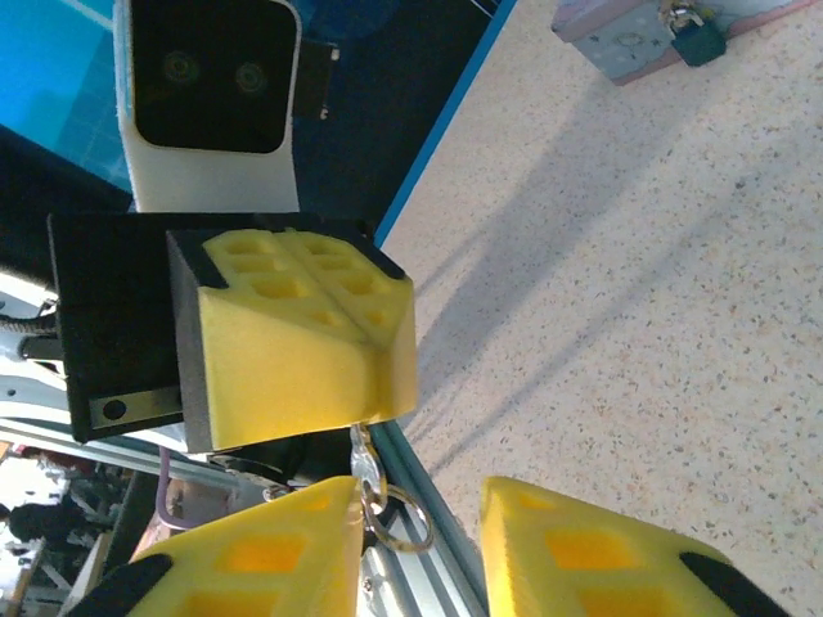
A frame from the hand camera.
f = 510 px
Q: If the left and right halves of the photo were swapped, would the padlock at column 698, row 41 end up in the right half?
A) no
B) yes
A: A
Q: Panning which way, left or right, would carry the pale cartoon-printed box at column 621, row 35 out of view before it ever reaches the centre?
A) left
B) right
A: A
